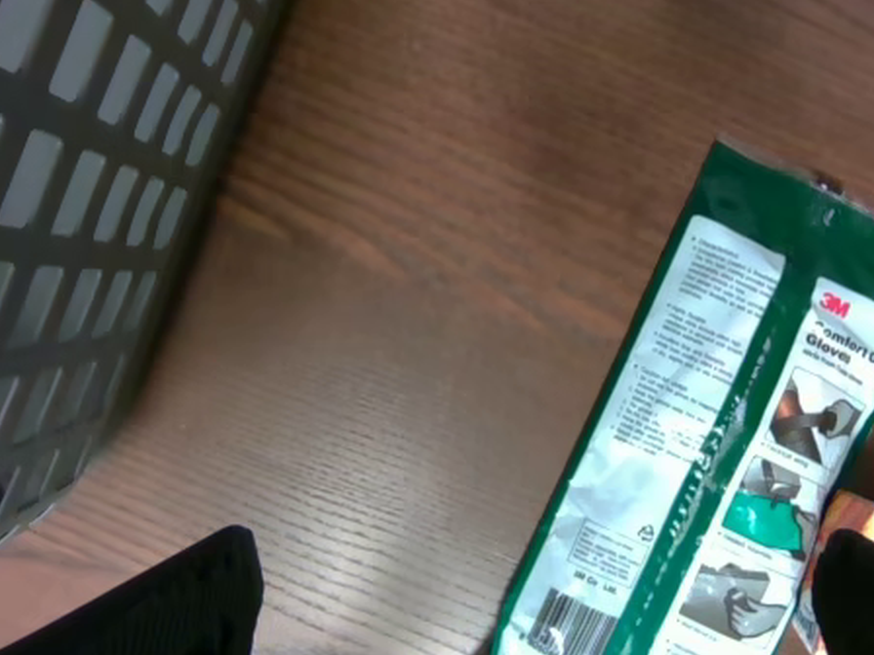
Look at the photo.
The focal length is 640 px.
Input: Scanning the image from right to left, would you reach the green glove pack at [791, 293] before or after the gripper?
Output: before
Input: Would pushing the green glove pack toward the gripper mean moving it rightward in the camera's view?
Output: no
